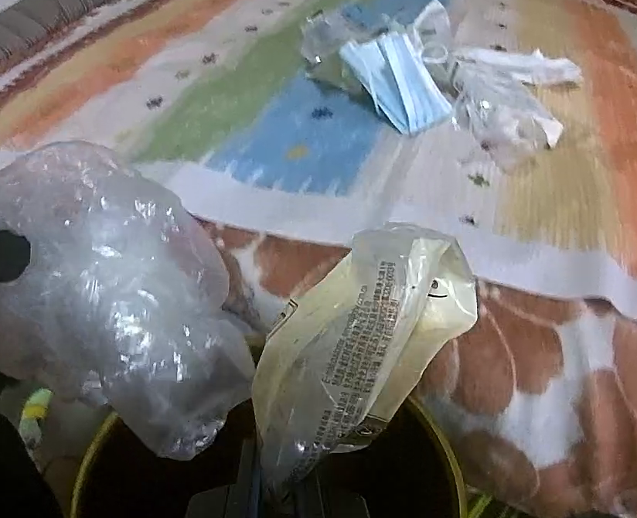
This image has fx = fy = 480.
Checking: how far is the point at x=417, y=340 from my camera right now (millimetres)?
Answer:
101 millimetres
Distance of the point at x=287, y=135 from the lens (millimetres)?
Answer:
398 millimetres
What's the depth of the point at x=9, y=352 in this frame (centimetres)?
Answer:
15.2 centimetres
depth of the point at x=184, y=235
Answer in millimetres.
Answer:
168 millimetres
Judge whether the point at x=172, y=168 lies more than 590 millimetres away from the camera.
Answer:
no
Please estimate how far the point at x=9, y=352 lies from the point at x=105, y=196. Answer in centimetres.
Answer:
7.1 centimetres
